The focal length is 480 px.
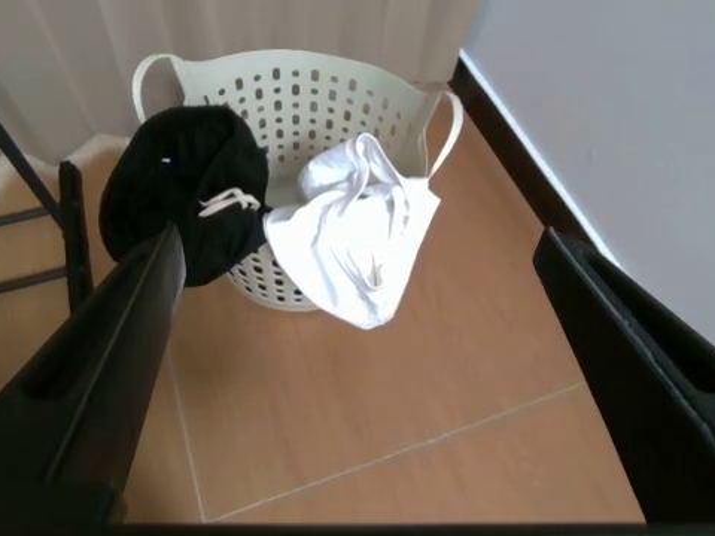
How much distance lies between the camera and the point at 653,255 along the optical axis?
35.33 inches

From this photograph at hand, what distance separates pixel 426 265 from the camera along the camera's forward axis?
103.3 centimetres

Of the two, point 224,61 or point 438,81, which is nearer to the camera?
point 224,61

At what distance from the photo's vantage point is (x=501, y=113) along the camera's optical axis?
3.795 ft

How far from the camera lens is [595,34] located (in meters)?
0.87

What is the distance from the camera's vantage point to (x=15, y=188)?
3.355 ft

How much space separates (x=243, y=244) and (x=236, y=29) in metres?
0.56

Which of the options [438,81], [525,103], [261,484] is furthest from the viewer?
[438,81]

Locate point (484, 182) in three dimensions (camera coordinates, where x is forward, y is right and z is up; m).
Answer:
(1.171, 0.302, 0.204)

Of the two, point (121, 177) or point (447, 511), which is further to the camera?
point (447, 511)

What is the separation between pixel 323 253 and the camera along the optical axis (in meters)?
0.64

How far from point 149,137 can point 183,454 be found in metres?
0.52

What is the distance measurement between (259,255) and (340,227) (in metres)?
0.17

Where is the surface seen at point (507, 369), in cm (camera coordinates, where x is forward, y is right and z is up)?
(93.9, 28.4, -19.5)

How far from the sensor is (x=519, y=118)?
112.0 cm

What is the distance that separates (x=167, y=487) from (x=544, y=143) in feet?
3.26

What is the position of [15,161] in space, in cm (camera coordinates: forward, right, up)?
(74.3, -55.4, 17.3)

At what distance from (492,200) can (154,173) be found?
77.8 centimetres

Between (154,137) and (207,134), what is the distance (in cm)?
7.1

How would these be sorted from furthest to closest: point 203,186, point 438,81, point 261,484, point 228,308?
point 438,81 > point 228,308 > point 261,484 > point 203,186

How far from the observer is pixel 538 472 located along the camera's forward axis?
0.85 metres

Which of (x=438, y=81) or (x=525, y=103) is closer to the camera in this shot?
(x=525, y=103)

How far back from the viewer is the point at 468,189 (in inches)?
45.45
